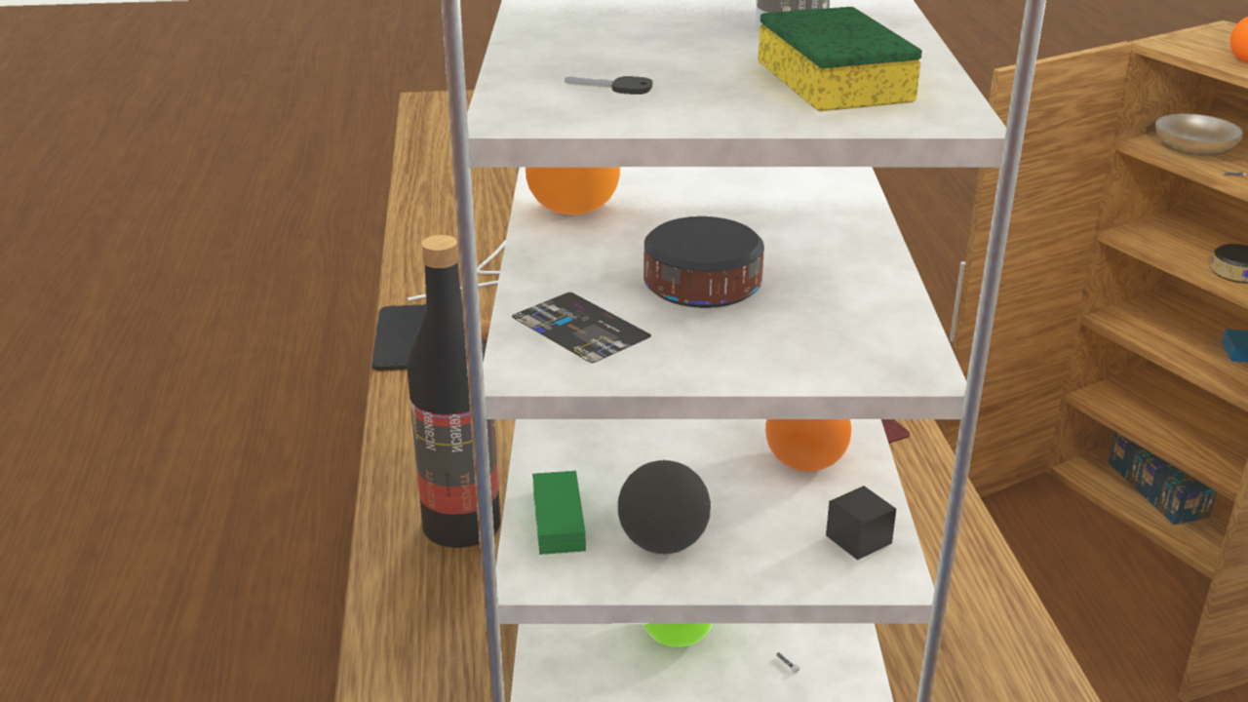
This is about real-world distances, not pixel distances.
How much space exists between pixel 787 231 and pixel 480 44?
13.830ft

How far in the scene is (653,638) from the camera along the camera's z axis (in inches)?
42.10

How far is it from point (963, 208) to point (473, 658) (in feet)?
9.384

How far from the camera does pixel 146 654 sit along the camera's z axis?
2.099m

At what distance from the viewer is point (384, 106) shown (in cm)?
439.0

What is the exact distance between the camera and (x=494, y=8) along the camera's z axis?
5.461 m

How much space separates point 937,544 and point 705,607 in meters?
0.424

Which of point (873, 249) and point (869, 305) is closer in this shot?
point (869, 305)

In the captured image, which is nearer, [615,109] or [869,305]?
[615,109]

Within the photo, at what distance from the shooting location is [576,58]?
83.5 cm

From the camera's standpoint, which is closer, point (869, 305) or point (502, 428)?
point (869, 305)

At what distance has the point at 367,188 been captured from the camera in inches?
148.58

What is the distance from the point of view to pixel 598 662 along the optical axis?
1.065m

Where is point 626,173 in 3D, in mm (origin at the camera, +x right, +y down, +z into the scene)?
(2, -153, 1105)

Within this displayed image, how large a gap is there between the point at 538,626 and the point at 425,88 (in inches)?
145.67

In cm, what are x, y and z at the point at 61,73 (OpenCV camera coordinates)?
(-205.0, -101.2, 470.0)

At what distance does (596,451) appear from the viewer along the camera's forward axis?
40.78 inches
